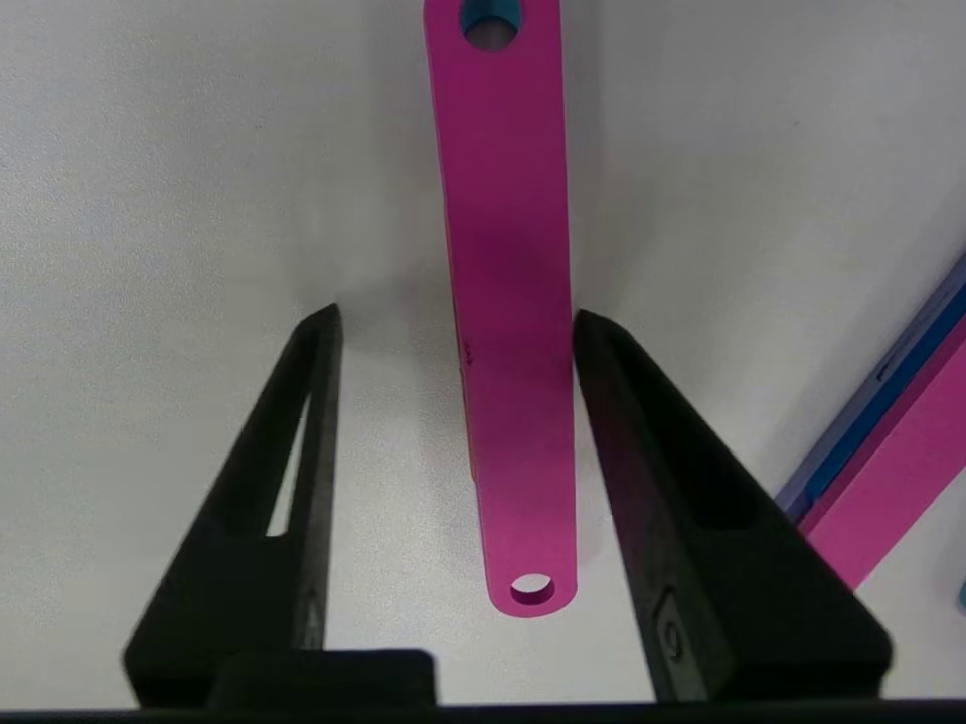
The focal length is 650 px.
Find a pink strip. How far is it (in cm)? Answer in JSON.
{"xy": [496, 88], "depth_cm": 9.7}
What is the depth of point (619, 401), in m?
0.095
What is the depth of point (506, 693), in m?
0.169
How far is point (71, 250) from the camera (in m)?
0.117
